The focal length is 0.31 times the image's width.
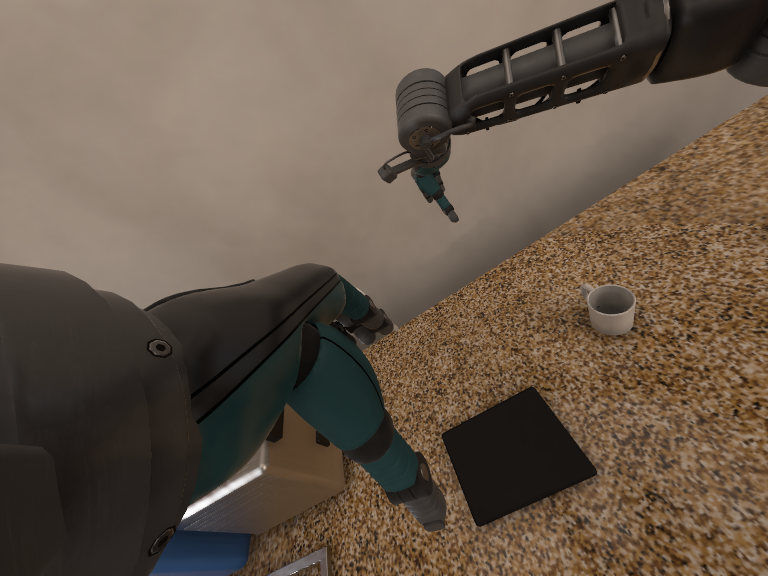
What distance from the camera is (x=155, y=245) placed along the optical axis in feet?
2.570

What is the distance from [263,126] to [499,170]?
0.713 metres

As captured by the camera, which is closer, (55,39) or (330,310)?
(330,310)

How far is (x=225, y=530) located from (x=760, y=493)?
0.918 meters

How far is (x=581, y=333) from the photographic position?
56.6 centimetres

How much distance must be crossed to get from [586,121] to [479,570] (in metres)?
1.177

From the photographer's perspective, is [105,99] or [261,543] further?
[261,543]

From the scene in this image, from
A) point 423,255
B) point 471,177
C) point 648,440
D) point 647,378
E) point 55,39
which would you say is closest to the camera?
point 648,440

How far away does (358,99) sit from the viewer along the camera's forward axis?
68.8cm

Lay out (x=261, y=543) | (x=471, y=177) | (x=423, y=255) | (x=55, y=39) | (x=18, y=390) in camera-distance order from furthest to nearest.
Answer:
1. (x=423, y=255)
2. (x=471, y=177)
3. (x=261, y=543)
4. (x=55, y=39)
5. (x=18, y=390)

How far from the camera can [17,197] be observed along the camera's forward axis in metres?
0.648

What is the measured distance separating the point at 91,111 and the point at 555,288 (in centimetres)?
112.3

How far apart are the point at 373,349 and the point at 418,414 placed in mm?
262

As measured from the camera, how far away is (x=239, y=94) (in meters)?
0.630

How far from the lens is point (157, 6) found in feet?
1.724

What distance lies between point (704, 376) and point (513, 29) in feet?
2.770

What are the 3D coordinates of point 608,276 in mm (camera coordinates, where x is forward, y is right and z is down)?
(606, 502, -26)

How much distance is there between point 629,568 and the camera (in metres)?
0.364

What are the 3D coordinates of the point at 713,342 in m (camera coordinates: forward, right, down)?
(0.452, 0.549, 0.091)

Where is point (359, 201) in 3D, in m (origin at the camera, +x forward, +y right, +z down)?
(0.844, -0.076, -0.269)

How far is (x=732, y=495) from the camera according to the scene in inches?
14.00

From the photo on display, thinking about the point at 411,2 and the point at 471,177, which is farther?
the point at 471,177

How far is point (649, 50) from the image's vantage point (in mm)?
258
